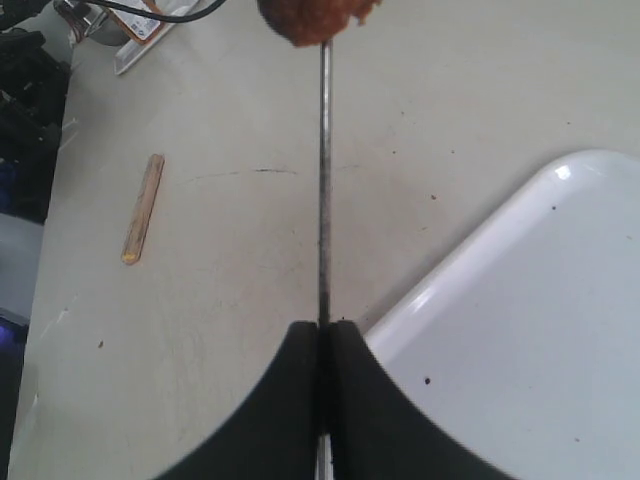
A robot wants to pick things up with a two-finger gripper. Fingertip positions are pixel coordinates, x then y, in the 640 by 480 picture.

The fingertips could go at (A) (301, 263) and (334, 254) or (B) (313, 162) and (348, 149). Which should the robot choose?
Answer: B

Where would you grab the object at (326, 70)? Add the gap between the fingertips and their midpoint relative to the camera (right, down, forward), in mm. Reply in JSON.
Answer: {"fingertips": [[315, 174], [344, 163]], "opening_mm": 29, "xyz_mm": [9, -41, 401]}

